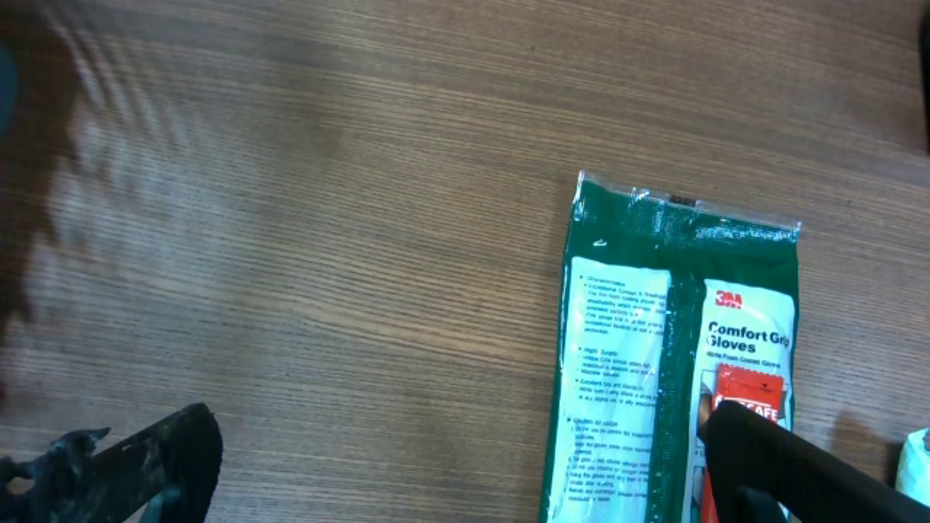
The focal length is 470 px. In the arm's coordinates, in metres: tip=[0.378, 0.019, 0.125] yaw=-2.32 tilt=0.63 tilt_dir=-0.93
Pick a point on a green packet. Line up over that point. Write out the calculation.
Green packet: at (679, 266)
Going straight down, the gripper lands at: (427, 378)
Gap right in the picture ≈ 0.128 m
Gap up in the picture ≈ 0.058 m
Picture right, in the arm's axes = (cos(yaw), sin(yaw)) = (cos(-2.32), sin(-2.32)) = (-0.681, -0.732)
Picture up, in the arm's axes = (-sin(yaw), cos(yaw)) = (0.732, -0.681)
Move = gap right * picture right + gap up * picture up = 0.128 * (-0.681, -0.732) + 0.058 * (0.732, -0.681) = (-0.045, -0.133) m
Target = tip + move = (0.378, 0.019) + (-0.045, -0.133) = (0.333, -0.114) m
Distance to move = sqrt((-0.045)^2 + (-0.133)^2) = 0.140 m
Lined up before moving (within 0.02 m)? 0.140 >= 0.02, so no
